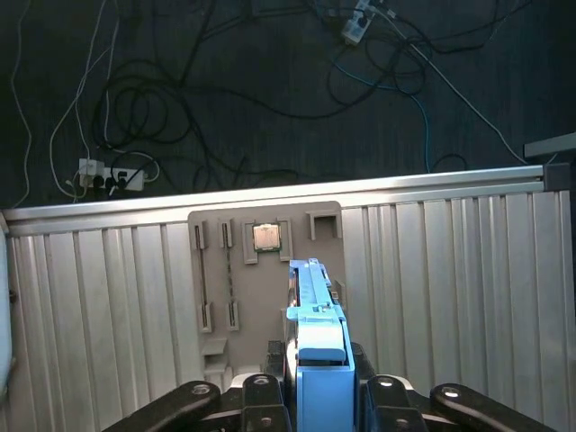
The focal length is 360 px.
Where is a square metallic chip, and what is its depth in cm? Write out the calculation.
Position in the image: (266, 233)
Opposite edges: (266, 223), (266, 251)
Apparent size = 251 - 223 = 28 px
Real size ≈ 3.7 cm
Distance = focal length × real size / apparent size = 360 × 3.7 / 28 = 47.6 cm
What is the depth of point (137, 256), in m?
0.487
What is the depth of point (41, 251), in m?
0.481
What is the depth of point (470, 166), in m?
1.345
